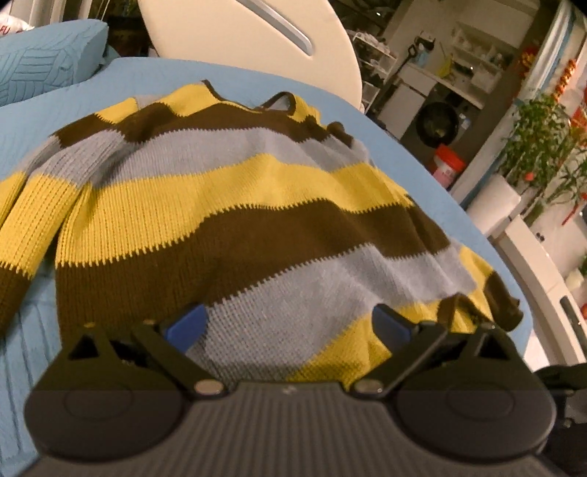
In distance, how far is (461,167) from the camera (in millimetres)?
1889

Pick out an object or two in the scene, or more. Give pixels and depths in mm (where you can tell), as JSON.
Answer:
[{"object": "blue pillow", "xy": [48, 62]}, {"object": "white headboard", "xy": [250, 37], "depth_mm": 693}, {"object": "knitted sweater", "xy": [239, 206], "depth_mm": 198}, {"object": "red-lidded tub", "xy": [448, 165], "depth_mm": 1931}, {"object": "blue bed cover", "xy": [340, 110]}]

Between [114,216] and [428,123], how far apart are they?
2.943 m

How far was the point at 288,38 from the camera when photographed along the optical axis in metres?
0.742

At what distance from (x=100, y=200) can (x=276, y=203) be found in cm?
14.1

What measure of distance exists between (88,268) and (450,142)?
2799 millimetres

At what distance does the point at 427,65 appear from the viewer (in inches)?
96.13

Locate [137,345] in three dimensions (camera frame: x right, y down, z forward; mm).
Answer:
(-53, 33, 78)

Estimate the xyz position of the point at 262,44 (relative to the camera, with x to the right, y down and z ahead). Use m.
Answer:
(-0.099, -0.693, 0.727)

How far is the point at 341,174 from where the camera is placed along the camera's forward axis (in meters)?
0.310

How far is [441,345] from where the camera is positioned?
0.078 m

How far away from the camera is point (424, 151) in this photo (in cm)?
239.8

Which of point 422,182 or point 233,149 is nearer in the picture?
point 233,149

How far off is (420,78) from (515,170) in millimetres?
1559

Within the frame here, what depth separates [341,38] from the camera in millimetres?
793

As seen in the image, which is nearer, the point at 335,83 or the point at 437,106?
the point at 335,83

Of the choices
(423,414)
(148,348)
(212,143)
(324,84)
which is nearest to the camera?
(423,414)

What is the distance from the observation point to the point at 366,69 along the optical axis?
2.375m
